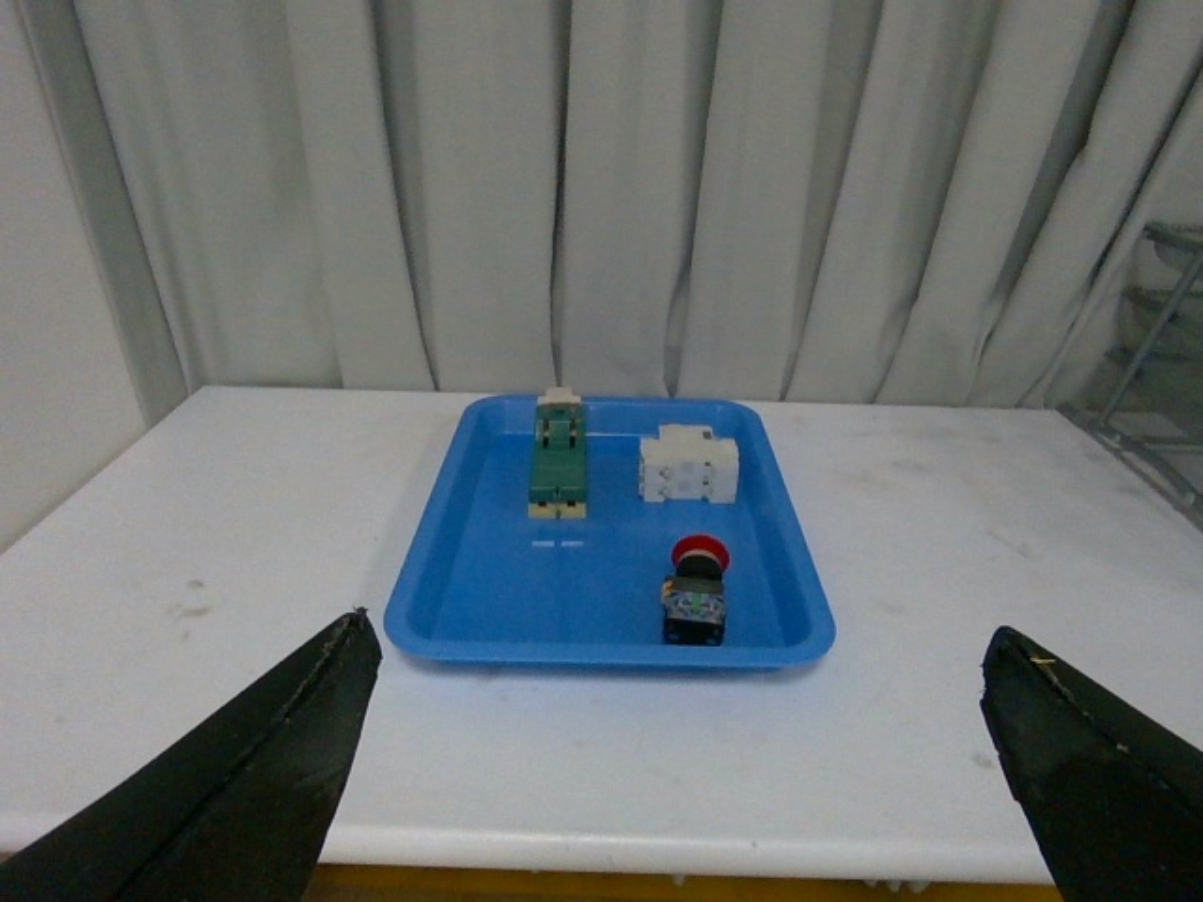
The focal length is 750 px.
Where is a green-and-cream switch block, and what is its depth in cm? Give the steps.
Location: (559, 459)
Edge pixels: (534, 453), (587, 453)
Apparent span = 587 - 534 = 53 px
Real span ≈ 4.2 cm
Depth = focal length · real span / apparent span = 750 · 4.2 / 53 = 59.4 cm
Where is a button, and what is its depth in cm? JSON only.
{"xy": [694, 590], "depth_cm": 45.2}
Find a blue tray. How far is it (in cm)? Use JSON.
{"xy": [489, 602], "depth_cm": 49.4}
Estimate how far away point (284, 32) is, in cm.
59.7
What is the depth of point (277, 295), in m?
0.712
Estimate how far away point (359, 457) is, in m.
0.652
